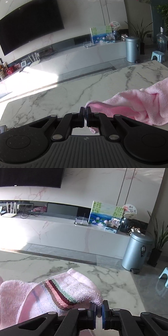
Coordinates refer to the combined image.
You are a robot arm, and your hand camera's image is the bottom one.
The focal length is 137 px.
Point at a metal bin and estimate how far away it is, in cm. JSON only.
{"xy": [137, 251], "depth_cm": 135.7}
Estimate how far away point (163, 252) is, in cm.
195.1
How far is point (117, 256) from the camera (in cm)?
163.7
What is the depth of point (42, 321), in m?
0.079
